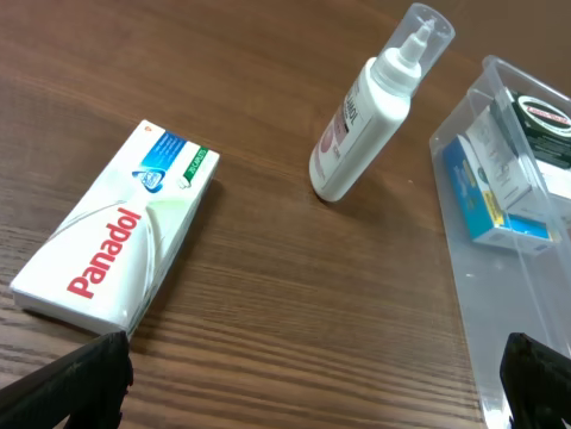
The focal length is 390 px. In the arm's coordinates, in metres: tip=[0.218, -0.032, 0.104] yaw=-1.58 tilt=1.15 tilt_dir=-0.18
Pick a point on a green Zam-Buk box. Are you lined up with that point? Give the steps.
Green Zam-Buk box: pixel (559, 144)
Where the gripper would land if lowered straight down: below the picture
Error right in the picture ≈ 0.226 m
Error up in the picture ≈ 0.210 m
Picture right, in the arm's axes = (cos(yaw), sin(yaw)) = (cos(-1.58), sin(-1.58)) = (-0.009, -1.000)
Picture up, in the arm's axes = (-sin(yaw), cos(yaw)) = (1.000, -0.009)
Move = error right × picture right + error up × picture up = 0.226 × (-0.009, -1.000) + 0.210 × (1.000, -0.009) = (0.208, -0.228) m
New position = tip + move = (0.218, -0.032) + (0.208, -0.228) = (0.426, -0.260) m
Distance to move = √(0.208² + (-0.228)²) = 0.309 m
Lined up (within 0.02 m)? 0.309 ≥ 0.02, so no
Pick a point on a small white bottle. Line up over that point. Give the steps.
Small white bottle: pixel (374, 109)
Where the gripper would land if lowered straight down: below the picture
Error right in the picture ≈ 0.048 m
Error up in the picture ≈ 0.162 m
Picture right, in the arm's axes = (cos(yaw), sin(yaw)) = (cos(-1.58), sin(-1.58)) = (-0.009, -1.000)
Picture up, in the arm's axes = (-sin(yaw), cos(yaw)) = (1.000, -0.009)
Move = error right × picture right + error up × picture up = 0.048 × (-0.009, -1.000) + 0.162 × (1.000, -0.009) = (0.162, -0.049) m
New position = tip + move = (0.218, -0.032) + (0.162, -0.049) = (0.380, -0.081) m
Distance to move = √(0.162² + (-0.049)²) = 0.169 m
Lined up already (within 0.02 m)? 0.169 ≥ 0.02, so no
